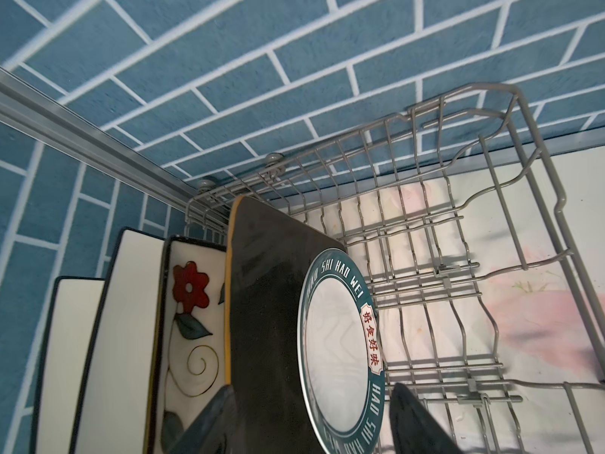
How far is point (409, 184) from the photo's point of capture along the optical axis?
0.36 meters

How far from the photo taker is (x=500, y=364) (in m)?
0.25

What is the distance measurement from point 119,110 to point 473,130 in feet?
1.36

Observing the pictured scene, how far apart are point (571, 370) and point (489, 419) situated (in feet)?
0.30

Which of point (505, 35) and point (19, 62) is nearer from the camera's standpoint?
point (505, 35)

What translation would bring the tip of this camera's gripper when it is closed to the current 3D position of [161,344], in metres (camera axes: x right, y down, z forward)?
(-0.105, 0.023, 0.090)

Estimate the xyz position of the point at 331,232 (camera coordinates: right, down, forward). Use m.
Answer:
(0.045, 0.010, 0.385)

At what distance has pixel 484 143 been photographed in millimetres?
291

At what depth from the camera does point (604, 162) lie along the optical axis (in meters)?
0.28

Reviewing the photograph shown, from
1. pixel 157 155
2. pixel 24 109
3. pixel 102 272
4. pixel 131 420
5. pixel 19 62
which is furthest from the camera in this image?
pixel 157 155

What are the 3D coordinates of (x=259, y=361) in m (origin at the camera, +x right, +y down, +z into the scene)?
(-0.031, 0.090, 0.179)

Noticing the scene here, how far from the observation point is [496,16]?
20.6cm

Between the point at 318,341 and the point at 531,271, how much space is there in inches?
9.91

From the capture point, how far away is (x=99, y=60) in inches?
9.89

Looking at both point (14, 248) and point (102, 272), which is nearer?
point (14, 248)

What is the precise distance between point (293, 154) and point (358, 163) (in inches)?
3.64

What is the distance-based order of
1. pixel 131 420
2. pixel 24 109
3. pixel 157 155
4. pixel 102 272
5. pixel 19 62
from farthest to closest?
1. pixel 157 155
2. pixel 102 272
3. pixel 24 109
4. pixel 19 62
5. pixel 131 420

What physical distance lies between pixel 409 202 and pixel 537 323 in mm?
188

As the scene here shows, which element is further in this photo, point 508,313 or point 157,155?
point 157,155

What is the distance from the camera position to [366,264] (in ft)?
1.15

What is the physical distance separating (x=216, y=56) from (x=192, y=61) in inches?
0.91

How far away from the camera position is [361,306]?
29.4cm

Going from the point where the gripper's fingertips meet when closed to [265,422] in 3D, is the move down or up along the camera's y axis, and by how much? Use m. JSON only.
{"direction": "down", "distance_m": 0.071}

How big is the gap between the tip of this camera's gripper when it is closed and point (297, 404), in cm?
13.5

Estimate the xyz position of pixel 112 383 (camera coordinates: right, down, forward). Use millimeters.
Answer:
(-158, 122, 212)

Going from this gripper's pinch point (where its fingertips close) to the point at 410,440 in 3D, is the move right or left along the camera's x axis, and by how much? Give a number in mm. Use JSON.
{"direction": "right", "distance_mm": 30}

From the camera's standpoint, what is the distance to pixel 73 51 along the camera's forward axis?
245 mm
